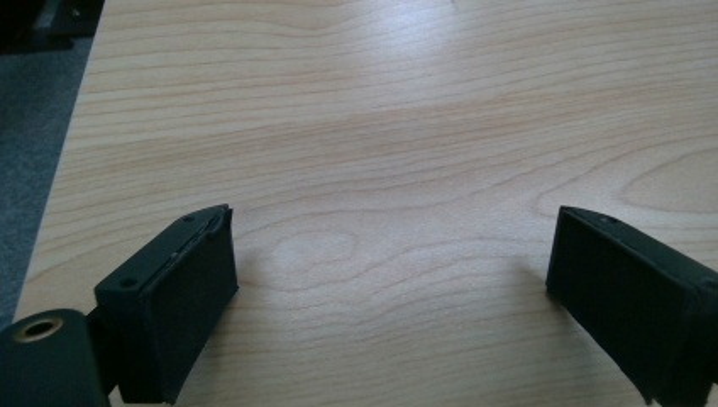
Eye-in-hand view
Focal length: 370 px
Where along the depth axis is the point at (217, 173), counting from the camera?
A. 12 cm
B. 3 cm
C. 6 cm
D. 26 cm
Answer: A. 12 cm
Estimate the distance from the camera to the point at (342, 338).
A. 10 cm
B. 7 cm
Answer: A. 10 cm
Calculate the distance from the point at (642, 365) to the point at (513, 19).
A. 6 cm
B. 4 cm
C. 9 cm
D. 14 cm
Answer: D. 14 cm
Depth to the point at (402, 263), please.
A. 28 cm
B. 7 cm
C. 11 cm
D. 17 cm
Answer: C. 11 cm
